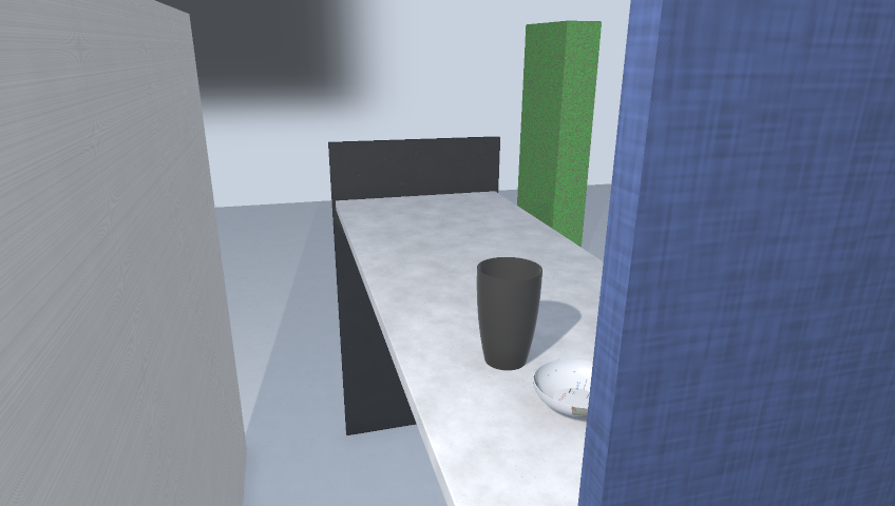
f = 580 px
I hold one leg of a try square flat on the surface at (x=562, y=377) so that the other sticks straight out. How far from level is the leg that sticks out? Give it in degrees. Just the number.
54

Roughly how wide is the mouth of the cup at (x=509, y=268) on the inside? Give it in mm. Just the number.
90

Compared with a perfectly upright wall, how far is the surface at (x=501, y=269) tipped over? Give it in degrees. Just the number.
1

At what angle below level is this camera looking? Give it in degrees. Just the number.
20

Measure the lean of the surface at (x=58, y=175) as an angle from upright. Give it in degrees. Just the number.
0

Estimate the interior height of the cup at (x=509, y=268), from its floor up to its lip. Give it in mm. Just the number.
146

